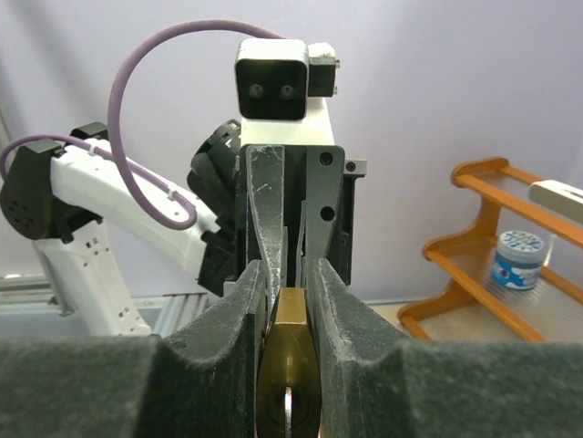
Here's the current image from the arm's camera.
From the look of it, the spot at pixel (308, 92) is 0.24 m from the camera.
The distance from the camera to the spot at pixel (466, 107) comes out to 0.69 m.
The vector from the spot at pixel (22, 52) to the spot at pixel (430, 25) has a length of 0.66 m.
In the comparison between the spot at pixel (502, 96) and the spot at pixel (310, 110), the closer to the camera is the spot at pixel (310, 110).
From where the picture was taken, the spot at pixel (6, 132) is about 0.70 m away.
